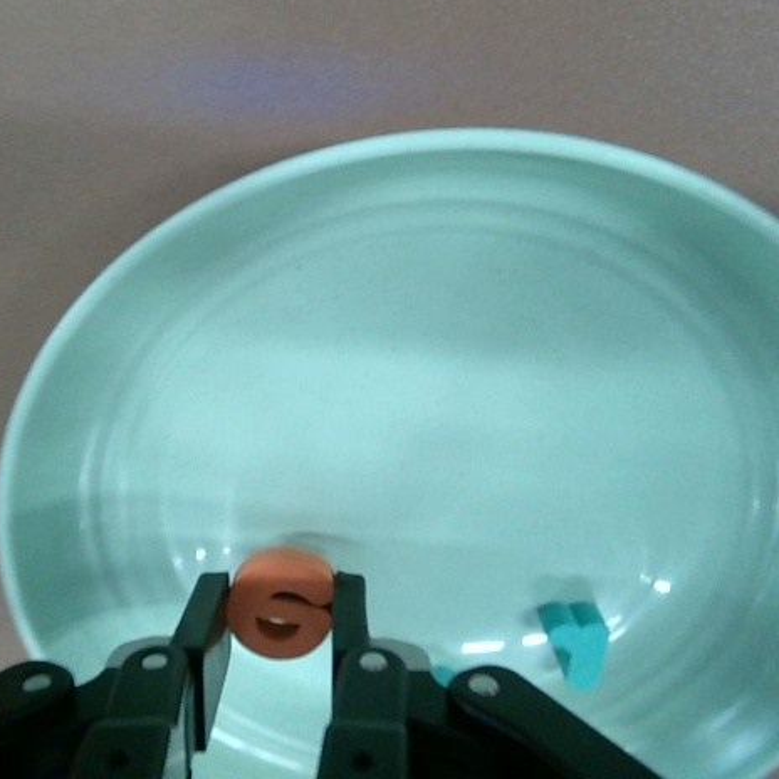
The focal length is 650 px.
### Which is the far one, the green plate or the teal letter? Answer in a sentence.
Of the green plate and the teal letter, the more distant from the viewpoint is the teal letter.

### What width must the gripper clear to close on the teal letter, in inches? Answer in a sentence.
In reality, the teal letter is 0.6 inches wide.

